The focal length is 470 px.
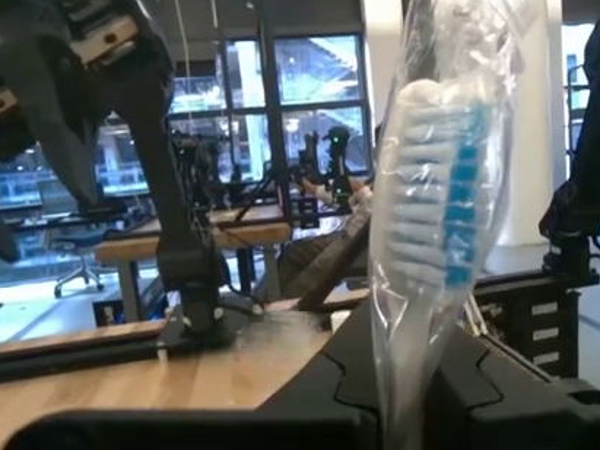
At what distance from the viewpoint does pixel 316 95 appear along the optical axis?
4937 millimetres

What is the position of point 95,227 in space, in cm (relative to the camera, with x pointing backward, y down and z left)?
(-446.1, 2.0, 182.3)

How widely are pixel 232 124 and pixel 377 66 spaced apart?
1.571m

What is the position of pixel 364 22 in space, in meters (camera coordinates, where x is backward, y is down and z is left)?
(-4.759, -2.055, -0.662)

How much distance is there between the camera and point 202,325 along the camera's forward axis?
2.286ft

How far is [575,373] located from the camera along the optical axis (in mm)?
745

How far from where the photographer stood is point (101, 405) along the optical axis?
1.851 ft

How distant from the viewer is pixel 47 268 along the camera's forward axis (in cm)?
462.1

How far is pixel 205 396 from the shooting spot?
0.550m

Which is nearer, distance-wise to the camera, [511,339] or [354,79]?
[511,339]

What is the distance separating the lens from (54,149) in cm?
21.0

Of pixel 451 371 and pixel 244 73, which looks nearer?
pixel 451 371

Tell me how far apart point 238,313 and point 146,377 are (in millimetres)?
159

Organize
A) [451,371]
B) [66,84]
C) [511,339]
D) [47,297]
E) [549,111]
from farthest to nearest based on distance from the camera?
[47,297] → [549,111] → [511,339] → [66,84] → [451,371]

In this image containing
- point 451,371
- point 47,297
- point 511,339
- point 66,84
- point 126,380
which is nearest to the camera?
point 451,371

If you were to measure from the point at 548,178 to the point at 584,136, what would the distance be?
4.057 meters

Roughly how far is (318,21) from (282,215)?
10.672 ft

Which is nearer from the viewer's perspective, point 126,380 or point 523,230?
point 126,380

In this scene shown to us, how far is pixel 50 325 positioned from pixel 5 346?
3.338m

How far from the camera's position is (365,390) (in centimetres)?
6.2

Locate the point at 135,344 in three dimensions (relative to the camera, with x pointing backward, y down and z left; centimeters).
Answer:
(-71.5, 17.4, 23.8)

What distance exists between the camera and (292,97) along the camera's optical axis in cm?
495.4

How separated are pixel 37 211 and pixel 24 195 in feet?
0.585
